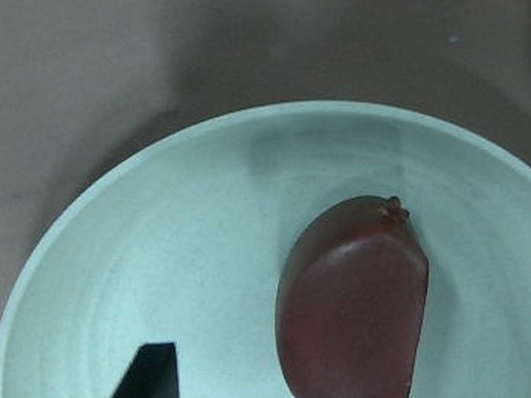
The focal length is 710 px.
What's the left-right separation from the fingertips to the plate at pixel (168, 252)?
6.6cm to the left
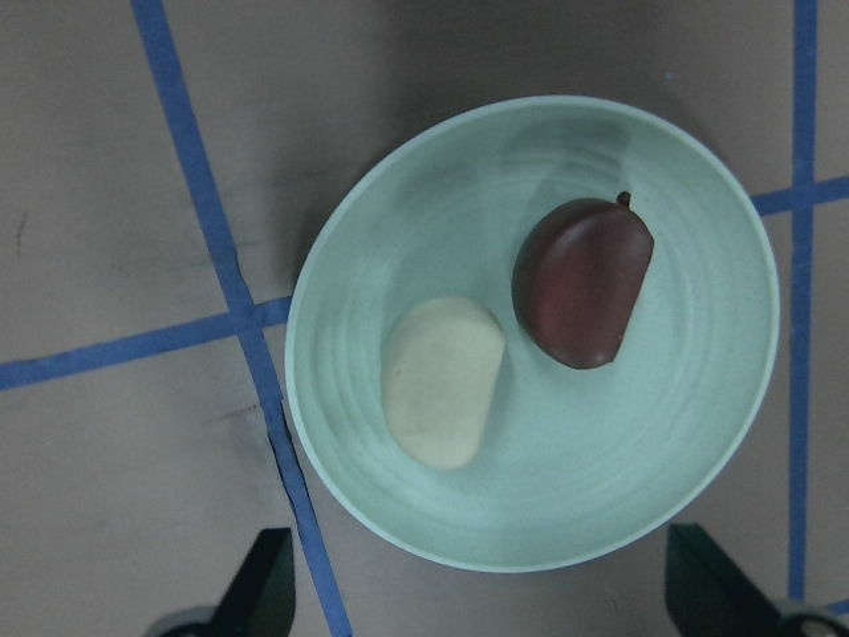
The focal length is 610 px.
What's the left-right separation from the fingertips to the plate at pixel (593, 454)?
6.4cm to the right
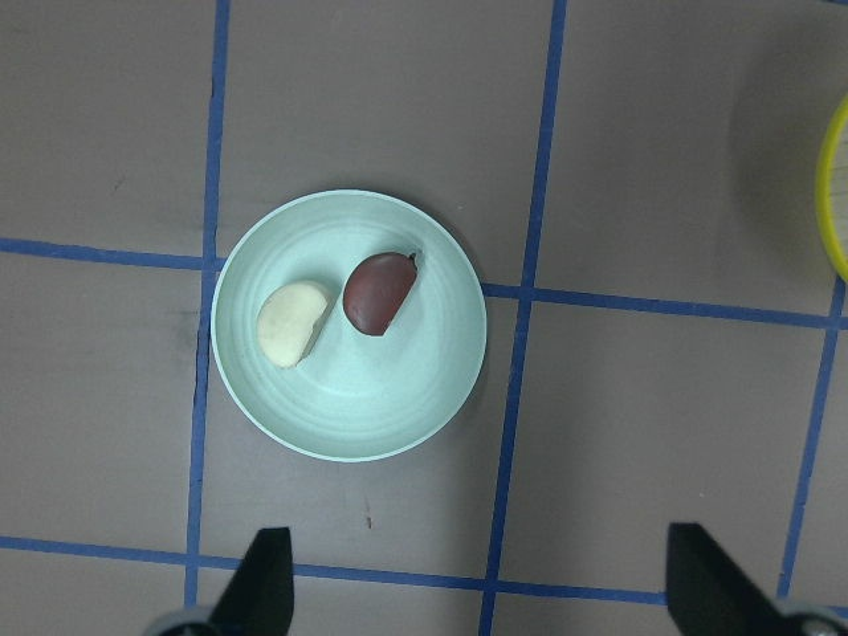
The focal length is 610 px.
What's the left-right separation from the fingertips to the plate at pixel (363, 398)?
6.2cm to the left
